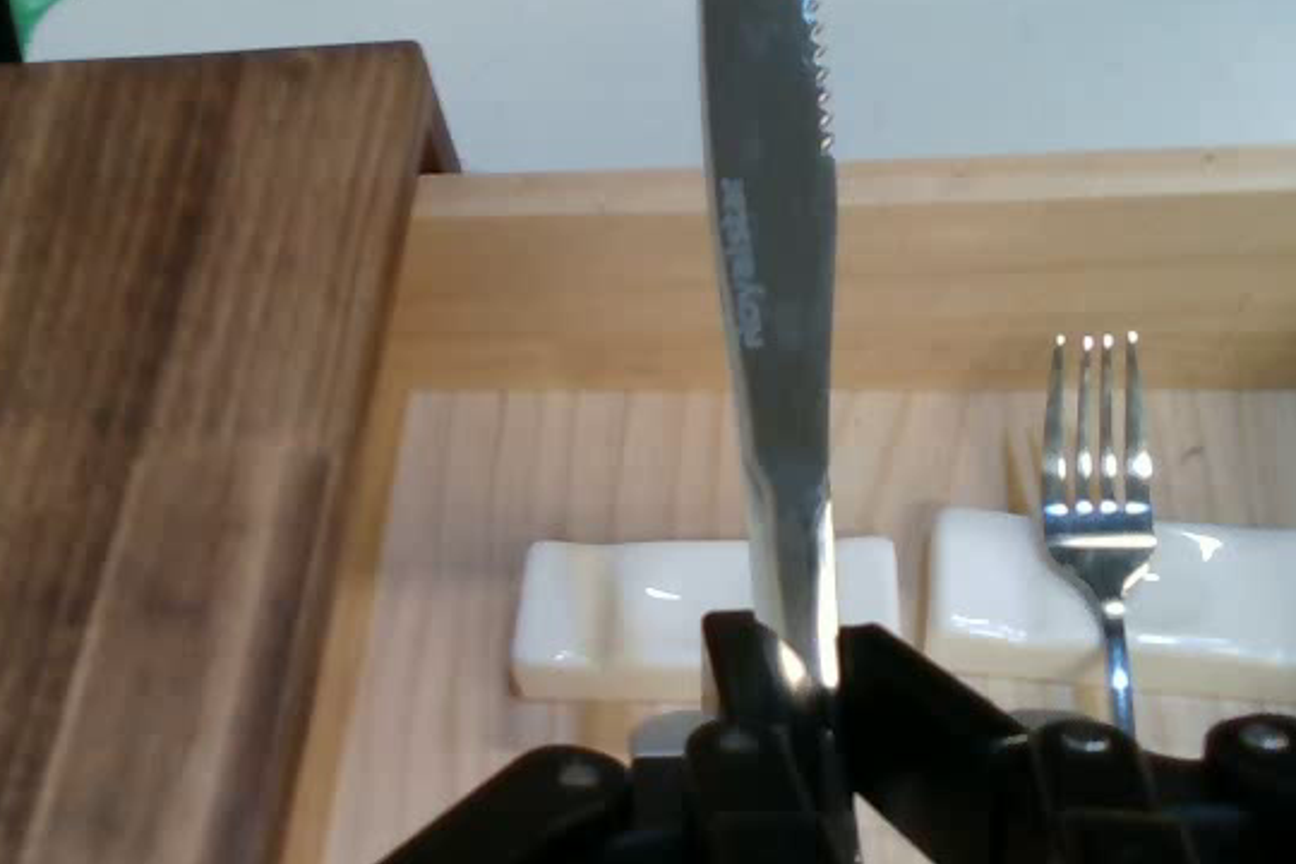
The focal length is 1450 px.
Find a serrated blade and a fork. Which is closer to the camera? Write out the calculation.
Serrated blade: at (764, 80), depth: about 15.5 cm
Fork: at (1100, 536), depth: about 38.3 cm
Compare the depths: 15.5 < 38.3
Closer: serrated blade
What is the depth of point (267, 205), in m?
0.381
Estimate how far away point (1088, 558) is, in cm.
38.2
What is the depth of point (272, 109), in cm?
40.0
